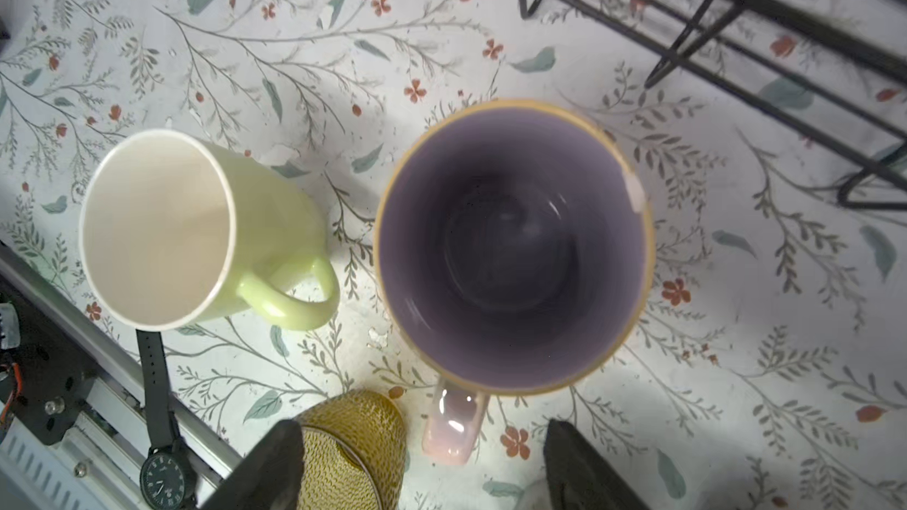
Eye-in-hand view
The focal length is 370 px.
### Does aligning the hand with the pink mug at 514,248 involve moving right? Return JSON.
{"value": true}

### The pink mug at 514,248: how far in front of the fingers, along the direction the hand points, in centimeters? Round it. Return JSON.
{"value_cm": 13}

